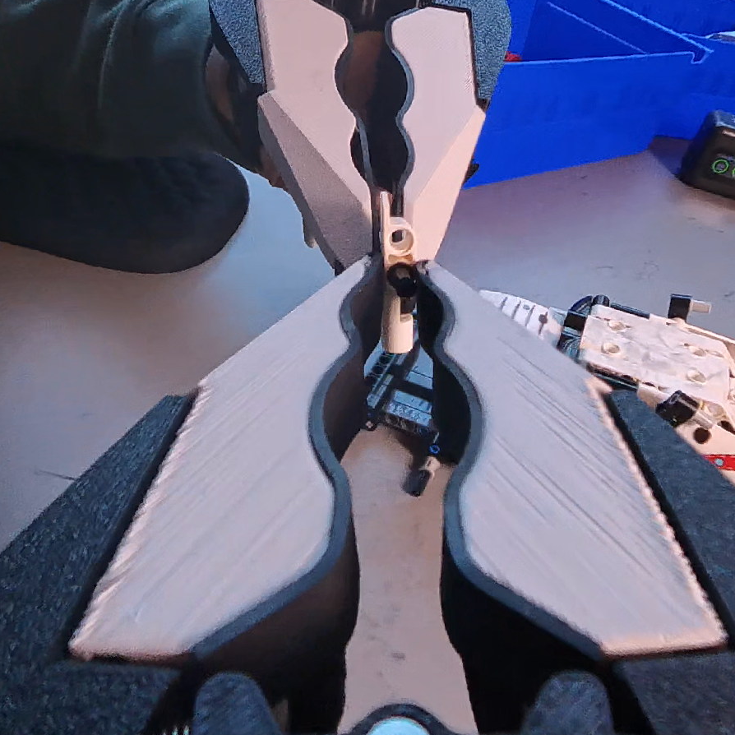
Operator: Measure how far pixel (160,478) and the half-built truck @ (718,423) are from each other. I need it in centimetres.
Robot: Approximately 20.8 cm.
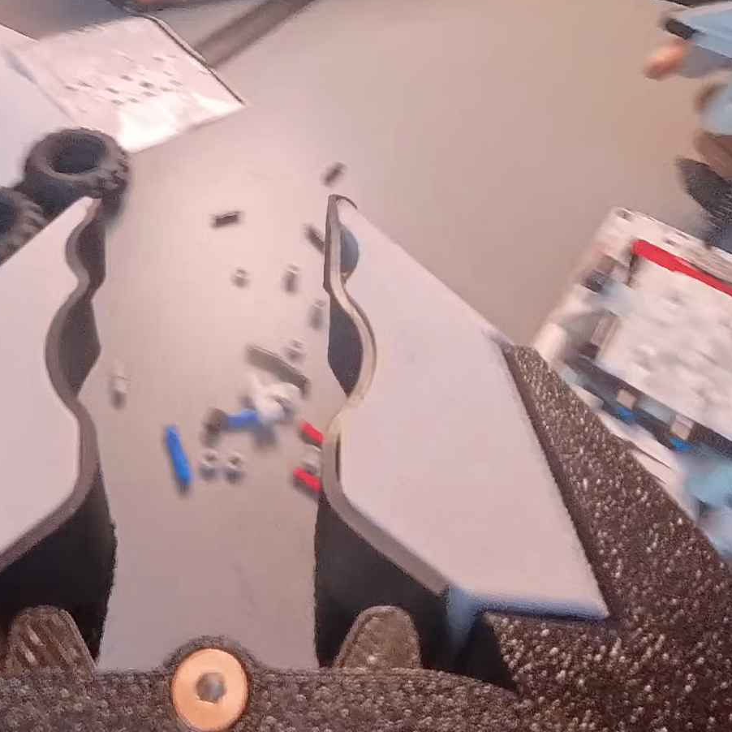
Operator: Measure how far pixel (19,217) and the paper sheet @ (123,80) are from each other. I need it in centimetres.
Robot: Approximately 15.4 cm.
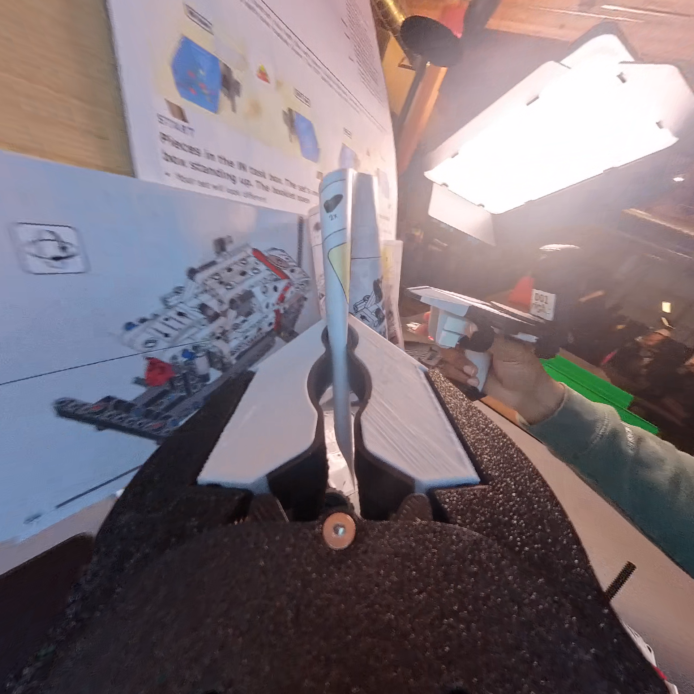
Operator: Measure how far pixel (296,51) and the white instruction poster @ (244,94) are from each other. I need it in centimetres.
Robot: Approximately 6.9 cm.
